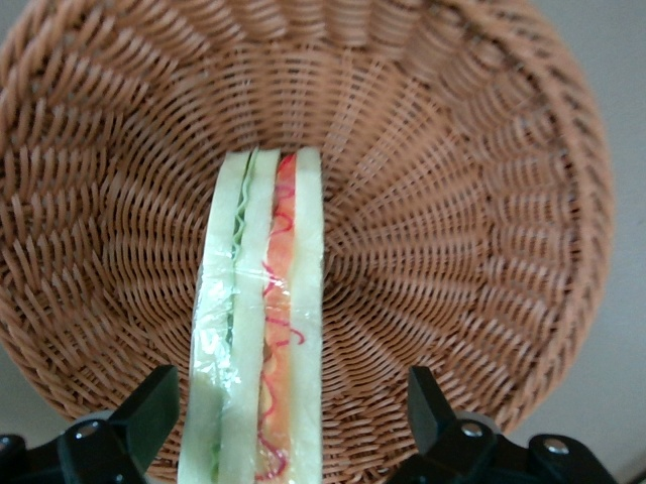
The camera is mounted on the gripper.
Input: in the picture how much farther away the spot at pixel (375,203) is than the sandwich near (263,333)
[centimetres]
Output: Just about 6.1 cm.
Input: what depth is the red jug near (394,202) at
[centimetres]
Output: I'd need a view that shows the red jug, and this one doesn't.
